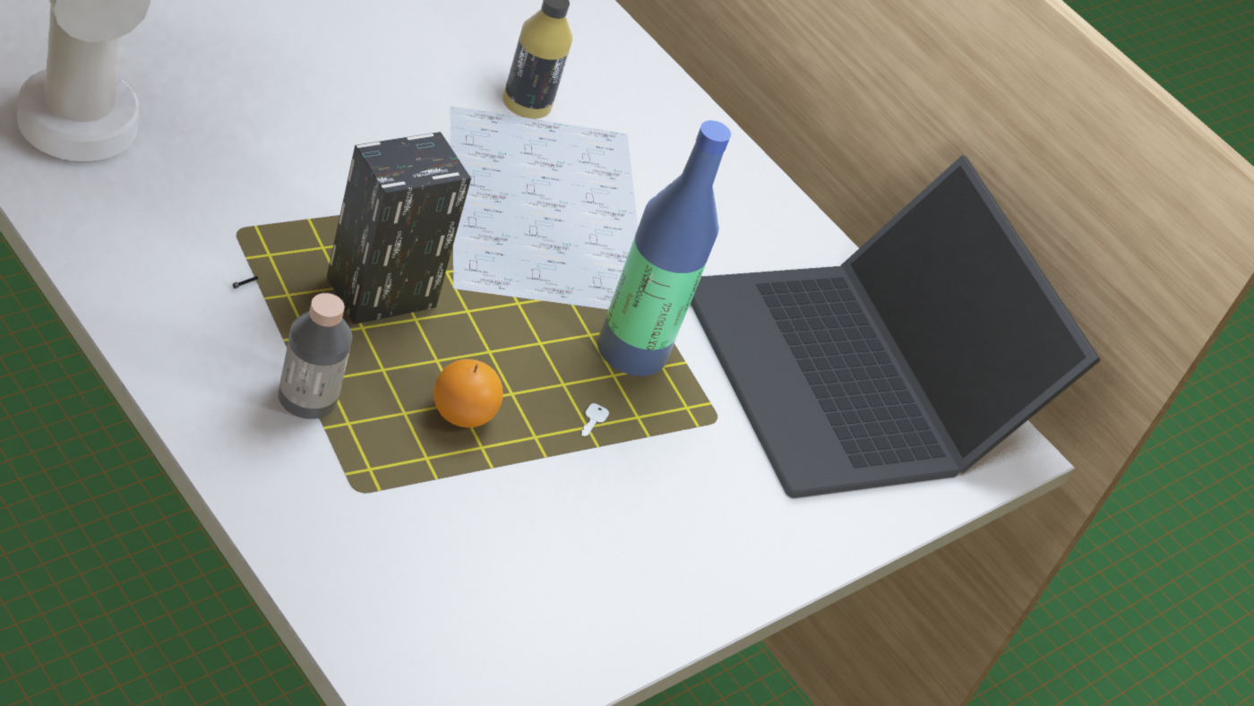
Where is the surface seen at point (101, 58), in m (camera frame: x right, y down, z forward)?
(-0.526, -0.294, 1.953)

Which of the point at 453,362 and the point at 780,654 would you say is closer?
the point at 453,362

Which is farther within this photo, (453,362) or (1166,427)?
(1166,427)

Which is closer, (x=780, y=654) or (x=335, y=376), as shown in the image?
(x=335, y=376)

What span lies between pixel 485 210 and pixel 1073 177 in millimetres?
635

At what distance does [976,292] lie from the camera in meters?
2.066

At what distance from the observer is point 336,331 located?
5.885 feet

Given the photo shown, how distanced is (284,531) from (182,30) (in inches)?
28.05

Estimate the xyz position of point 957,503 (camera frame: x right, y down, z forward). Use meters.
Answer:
(0.339, 0.154, 2.005)

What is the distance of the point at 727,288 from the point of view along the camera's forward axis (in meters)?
2.122

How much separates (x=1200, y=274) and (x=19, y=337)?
1674 millimetres

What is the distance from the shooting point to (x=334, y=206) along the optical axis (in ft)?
6.780

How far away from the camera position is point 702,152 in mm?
1831

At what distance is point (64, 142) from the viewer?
198.9 cm

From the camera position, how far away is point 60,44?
1939 millimetres

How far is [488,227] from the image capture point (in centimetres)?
210.6

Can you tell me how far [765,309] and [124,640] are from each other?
983 mm
